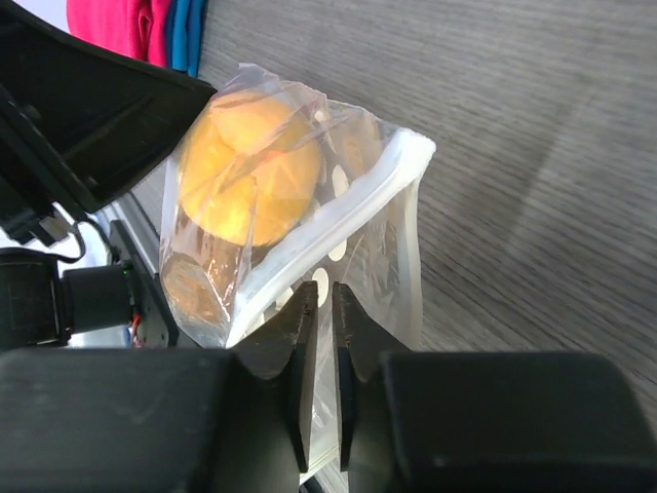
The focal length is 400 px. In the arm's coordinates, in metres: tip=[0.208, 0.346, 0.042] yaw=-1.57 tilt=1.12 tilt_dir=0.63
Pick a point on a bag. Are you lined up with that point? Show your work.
Bag: pixel (293, 185)
Going straight down, the gripper lands at: (322, 294)
Gap right in the picture ~ 0.007 m (measured parallel to the ground, though from here the point appears left of the landing spot)
Gap up in the picture ~ 0.038 m
Picture right, in the arm's axes = (cos(yaw), sin(yaw)) = (cos(-1.57), sin(-1.57)) = (0.001, -1.000)
Picture up, in the arm's axes = (-sin(yaw), cos(yaw)) = (1.000, 0.001)
Move = gap right * picture right + gap up * picture up = 0.007 * (0.001, -1.000) + 0.038 * (1.000, 0.001) = (0.038, -0.007) m
Goal = tip + move = (0.208, 0.346) + (0.038, -0.007) = (0.246, 0.339) m
Distance to move = sqrt(0.038**2 + (-0.007)**2) = 0.039 m
Lined up (within 0.02 m)? 0.039 >= 0.02, so no
